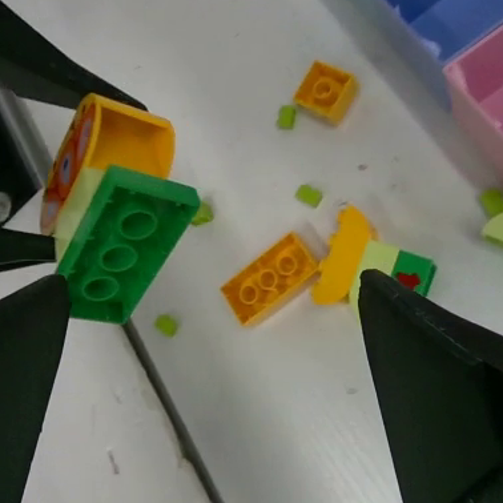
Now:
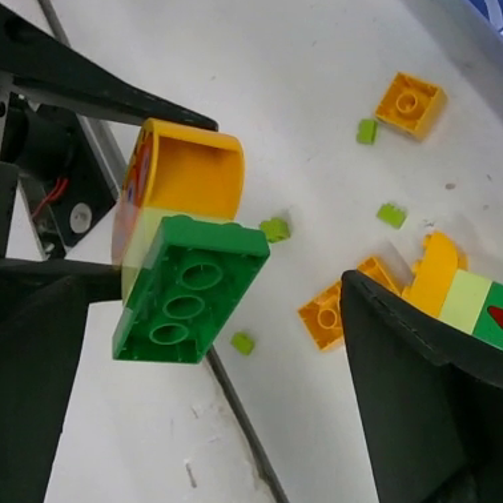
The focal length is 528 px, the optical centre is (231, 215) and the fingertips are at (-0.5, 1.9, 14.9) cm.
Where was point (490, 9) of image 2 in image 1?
[396, 1]
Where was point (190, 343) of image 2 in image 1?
[118, 305]
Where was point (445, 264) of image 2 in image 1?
[357, 236]
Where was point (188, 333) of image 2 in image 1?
[118, 289]
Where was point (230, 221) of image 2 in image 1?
[164, 179]
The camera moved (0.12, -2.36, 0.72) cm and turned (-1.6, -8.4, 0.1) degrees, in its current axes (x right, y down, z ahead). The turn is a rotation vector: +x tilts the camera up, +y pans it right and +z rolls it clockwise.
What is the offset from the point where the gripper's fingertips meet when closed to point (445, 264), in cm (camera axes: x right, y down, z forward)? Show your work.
In image 1: (357, 236)
Lens distortion: small
Without the rotation = (357, 236) rotated by (1.6, 8.4, -0.1) degrees = (442, 222)
Parallax in y = 222 - 264 = -42 px
Pixels from centre = 222 - 215 = 7 px
Depth = (focal length × move down - pixels from centre × move ahead) / parallax = (528 × (-2.36) - 7 × 0.72) / (-42) = (-1246.08 - 5.04) / (-42) = -1251.12 / (-42) = 29.8 cm
Right of the camera = (x - centre x) × depth / focal length = (445 - 231) × 29.8 / 528 = 12.1 cm
Down from the camera = (y - centre y) × depth / focal length = (264 - 215) × 29.8 / 528 = 2.8 cm
Offset = (right, down, depth) - fingertips = (12.1, 2.8, 29.8) - (-0.5, 1.9, 14.9) = (12.6, 0.9, 14.9) cm
Would closing now pinch that exact spot? no
